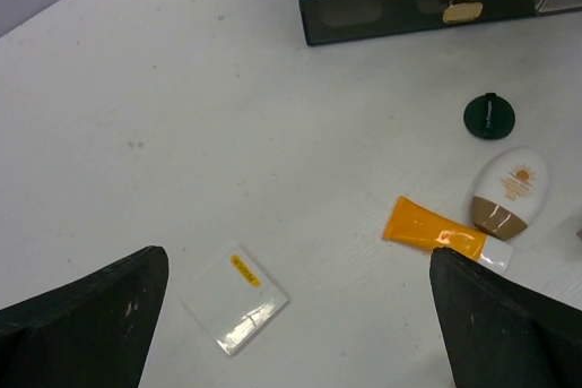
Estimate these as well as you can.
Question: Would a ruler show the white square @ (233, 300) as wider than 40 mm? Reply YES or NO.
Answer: YES

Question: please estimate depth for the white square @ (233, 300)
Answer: Around 419 mm

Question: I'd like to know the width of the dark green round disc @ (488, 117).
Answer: Around 52 mm

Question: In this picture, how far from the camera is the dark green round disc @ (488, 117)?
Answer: Around 450 mm

